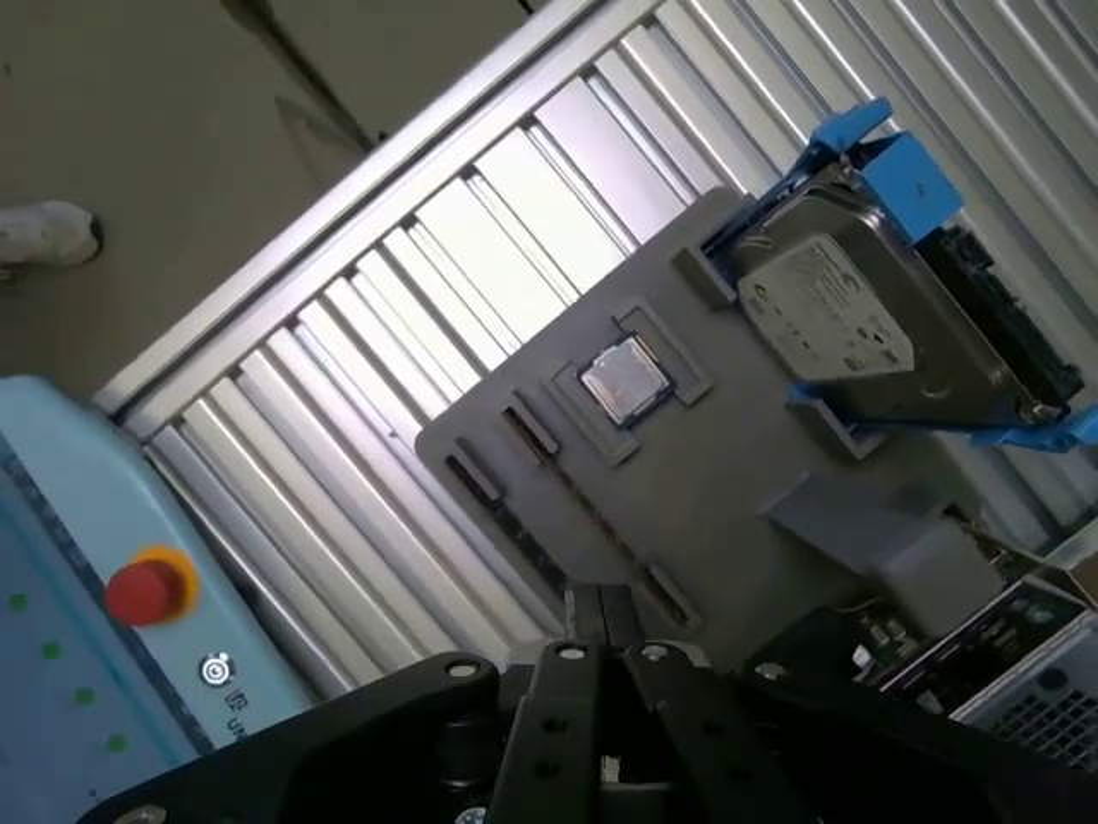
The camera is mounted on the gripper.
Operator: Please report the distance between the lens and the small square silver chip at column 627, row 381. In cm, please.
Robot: 32.9 centimeters.
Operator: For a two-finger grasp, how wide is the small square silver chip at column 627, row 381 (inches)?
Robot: 1.3 inches.
